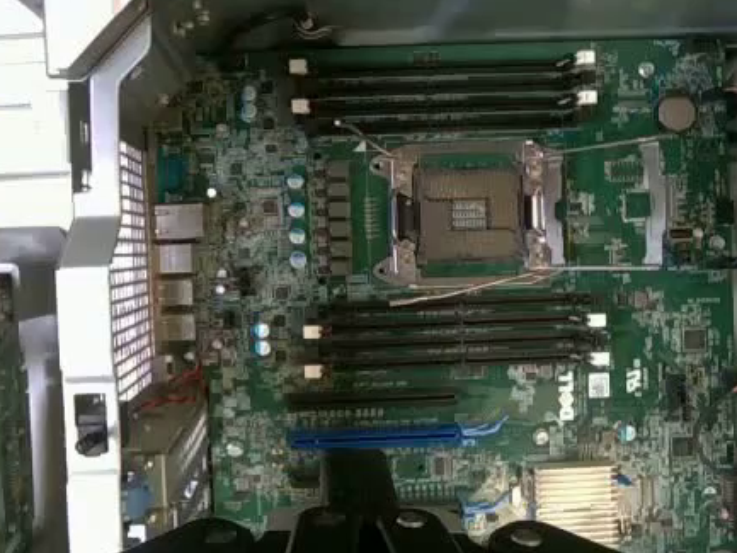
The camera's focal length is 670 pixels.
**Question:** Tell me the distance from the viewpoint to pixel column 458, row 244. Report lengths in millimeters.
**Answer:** roughly 362mm

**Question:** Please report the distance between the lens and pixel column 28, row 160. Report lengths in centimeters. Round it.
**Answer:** roughly 36cm

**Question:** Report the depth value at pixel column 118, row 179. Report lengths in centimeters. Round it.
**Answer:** roughly 22cm

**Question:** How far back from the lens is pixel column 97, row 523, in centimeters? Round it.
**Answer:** roughly 20cm

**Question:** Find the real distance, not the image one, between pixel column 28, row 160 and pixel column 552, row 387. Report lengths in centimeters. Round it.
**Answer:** roughly 32cm

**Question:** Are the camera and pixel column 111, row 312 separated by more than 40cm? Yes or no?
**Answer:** no

